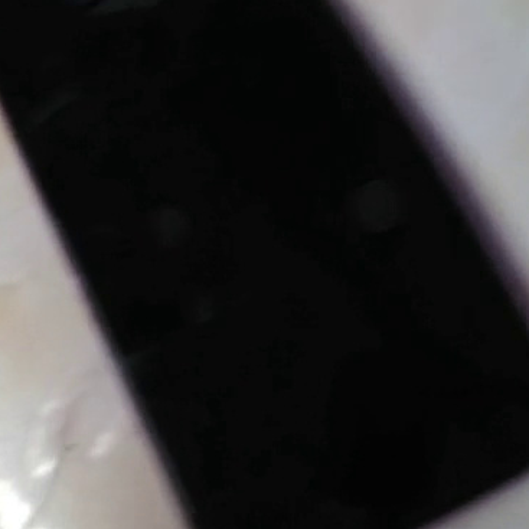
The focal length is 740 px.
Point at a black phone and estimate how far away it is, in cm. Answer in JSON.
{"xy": [339, 372], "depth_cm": 12.5}
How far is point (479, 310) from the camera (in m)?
0.122
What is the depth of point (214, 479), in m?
0.130
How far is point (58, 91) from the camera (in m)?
0.156
